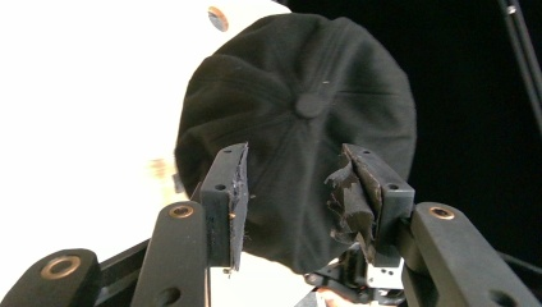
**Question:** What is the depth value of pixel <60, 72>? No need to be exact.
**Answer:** 30 centimetres

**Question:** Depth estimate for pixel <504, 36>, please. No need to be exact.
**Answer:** 87 centimetres

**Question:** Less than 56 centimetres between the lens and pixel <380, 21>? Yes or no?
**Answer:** No

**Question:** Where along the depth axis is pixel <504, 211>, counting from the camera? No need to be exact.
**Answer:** 97 centimetres

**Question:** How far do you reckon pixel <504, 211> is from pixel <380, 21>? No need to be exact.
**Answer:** 86 centimetres

